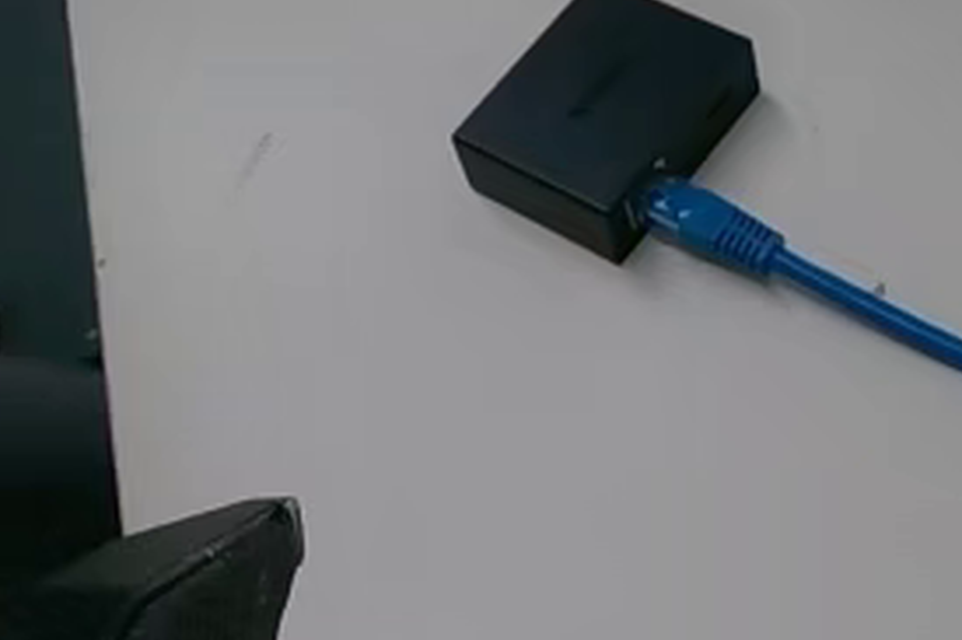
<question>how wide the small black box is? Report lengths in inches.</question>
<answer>Around 2.2 inches, I'd say.</answer>
